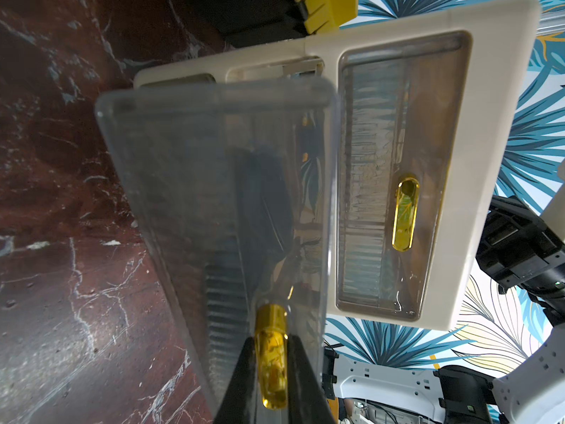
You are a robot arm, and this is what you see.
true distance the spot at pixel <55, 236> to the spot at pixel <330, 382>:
52.3 cm
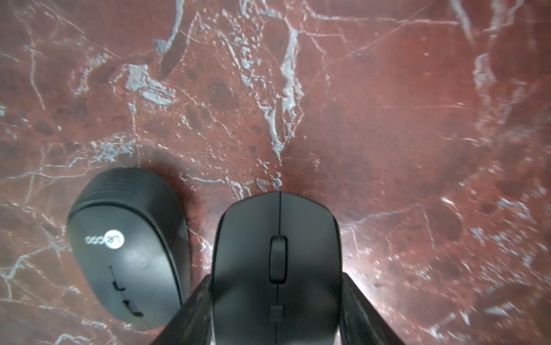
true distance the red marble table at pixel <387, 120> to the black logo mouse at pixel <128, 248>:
15.6 cm
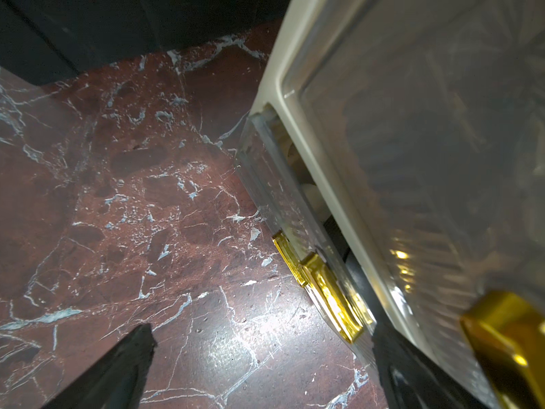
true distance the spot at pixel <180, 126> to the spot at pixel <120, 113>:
5.6 cm
